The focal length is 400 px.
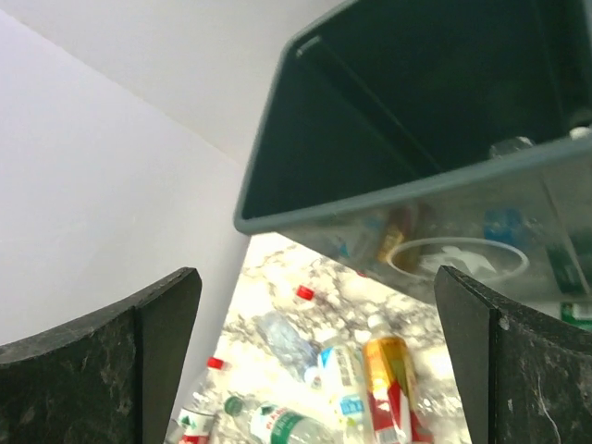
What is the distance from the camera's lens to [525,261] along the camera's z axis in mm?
347

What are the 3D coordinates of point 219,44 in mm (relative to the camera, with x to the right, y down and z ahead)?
(-124, -292, 674)

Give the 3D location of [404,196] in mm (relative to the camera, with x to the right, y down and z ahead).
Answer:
(71, -16, 256)

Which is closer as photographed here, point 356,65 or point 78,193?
point 356,65

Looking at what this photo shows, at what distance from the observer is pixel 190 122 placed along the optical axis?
0.93 m

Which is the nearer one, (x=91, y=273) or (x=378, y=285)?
(x=378, y=285)

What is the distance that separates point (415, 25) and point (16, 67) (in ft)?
2.26

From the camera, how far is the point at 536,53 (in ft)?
1.38

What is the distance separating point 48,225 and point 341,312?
0.54 meters

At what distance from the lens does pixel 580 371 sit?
0.06 m

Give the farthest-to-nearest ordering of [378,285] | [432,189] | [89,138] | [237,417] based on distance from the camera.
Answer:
[89,138] > [237,417] > [378,285] > [432,189]

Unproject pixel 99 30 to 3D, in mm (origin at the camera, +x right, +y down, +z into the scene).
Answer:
(-337, -331, 722)

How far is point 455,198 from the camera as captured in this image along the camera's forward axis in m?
0.26

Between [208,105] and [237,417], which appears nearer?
[237,417]

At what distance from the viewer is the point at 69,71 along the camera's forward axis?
795 mm

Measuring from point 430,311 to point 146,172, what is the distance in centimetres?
63.6

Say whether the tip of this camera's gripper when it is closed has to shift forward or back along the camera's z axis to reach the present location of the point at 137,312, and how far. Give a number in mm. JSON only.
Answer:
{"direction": "back", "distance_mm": 43}

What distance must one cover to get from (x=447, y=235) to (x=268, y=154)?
20.6 centimetres

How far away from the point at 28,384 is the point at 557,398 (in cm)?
9.0

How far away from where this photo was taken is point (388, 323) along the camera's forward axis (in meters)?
0.58

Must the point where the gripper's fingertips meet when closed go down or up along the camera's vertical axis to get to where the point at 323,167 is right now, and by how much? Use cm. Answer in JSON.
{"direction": "up", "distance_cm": 8.4}

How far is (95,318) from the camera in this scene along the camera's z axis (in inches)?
3.86

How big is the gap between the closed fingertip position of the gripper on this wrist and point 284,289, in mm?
686

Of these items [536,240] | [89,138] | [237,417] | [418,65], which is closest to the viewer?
[536,240]

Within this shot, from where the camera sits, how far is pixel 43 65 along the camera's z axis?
0.77 meters

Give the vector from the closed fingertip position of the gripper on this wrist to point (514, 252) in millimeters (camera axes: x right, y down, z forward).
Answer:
(184, 8, 184)

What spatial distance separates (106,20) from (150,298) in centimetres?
73.7
